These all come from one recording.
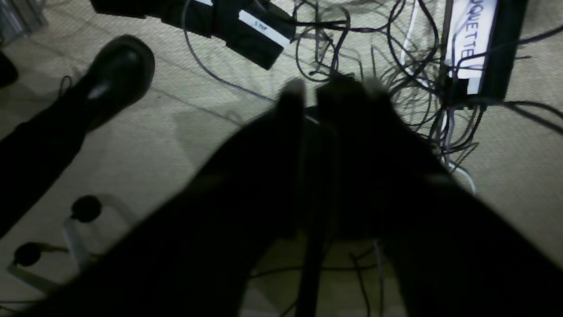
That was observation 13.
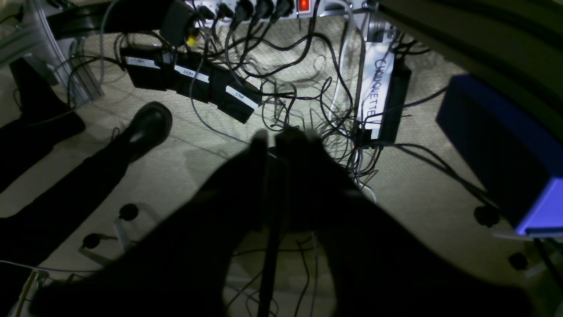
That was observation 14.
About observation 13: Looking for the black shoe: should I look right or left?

left

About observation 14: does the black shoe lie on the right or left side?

left

